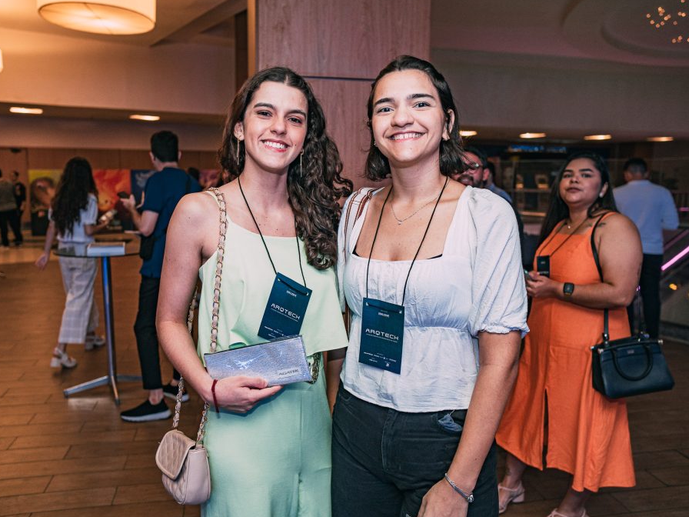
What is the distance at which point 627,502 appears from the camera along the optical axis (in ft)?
8.89

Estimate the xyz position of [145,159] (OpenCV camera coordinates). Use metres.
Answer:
(-5.39, -2.68, 14.21)

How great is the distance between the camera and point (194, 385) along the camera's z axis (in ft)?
4.30

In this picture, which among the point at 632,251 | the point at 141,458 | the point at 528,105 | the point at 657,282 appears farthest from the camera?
the point at 528,105

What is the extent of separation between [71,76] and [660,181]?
963 centimetres

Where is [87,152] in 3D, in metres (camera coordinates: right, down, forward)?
(-6.71, -2.76, 13.63)

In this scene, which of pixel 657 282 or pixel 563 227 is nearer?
pixel 563 227

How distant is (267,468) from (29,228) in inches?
618

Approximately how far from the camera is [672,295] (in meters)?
6.18

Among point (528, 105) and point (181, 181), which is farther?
point (528, 105)

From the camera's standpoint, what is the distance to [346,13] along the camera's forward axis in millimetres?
2442

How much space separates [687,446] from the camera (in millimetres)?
3312

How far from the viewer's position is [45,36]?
8.92 meters

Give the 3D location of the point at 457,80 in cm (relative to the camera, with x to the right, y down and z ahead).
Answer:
(221, -347, 1034)

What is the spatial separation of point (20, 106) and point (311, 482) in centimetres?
1139

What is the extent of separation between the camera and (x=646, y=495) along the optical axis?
2.78 m

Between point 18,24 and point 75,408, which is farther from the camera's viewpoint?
point 18,24

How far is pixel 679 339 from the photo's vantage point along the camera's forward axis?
19.0 feet

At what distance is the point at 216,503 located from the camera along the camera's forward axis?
136 cm

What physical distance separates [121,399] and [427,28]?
10.7ft

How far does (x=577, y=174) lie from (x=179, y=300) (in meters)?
1.96

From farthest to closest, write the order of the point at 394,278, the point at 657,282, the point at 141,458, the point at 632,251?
1. the point at 657,282
2. the point at 141,458
3. the point at 632,251
4. the point at 394,278

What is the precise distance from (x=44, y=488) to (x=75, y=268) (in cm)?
217
